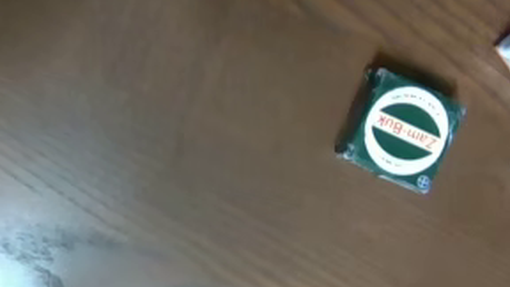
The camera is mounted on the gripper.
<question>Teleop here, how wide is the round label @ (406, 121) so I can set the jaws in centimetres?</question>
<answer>My estimate is 5.3 centimeters.</answer>
